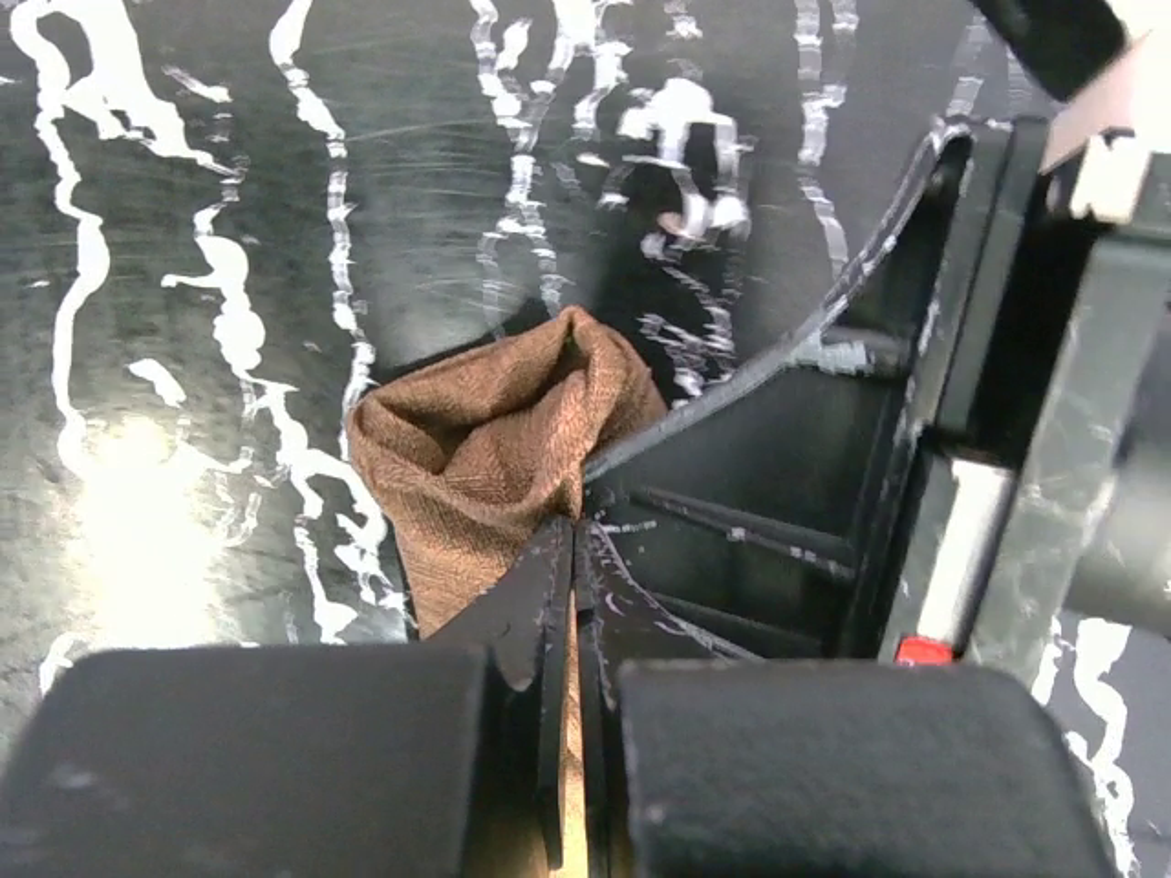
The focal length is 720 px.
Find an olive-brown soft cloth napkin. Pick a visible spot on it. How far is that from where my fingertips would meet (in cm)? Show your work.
Where the fingertips would meet: pixel (579, 538), depth ~ 14.9 cm
Olive-brown soft cloth napkin: pixel (469, 449), depth ~ 16.0 cm
Ahead = object depth - fingertip depth = 16.0 - 14.9 = 1.1 cm
Right of the fingertips ~ -2.5 cm
Down from the fingertips ~ -1.9 cm
Straight-line distance = sqrt(ahead**2 + right**2 + down**2) = sqrt(1.1**2 + (-2.5)**2 + (-1.9)**2) = 3.3 cm
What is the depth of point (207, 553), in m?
0.164
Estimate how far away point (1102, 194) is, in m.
0.091
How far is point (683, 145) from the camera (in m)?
0.188
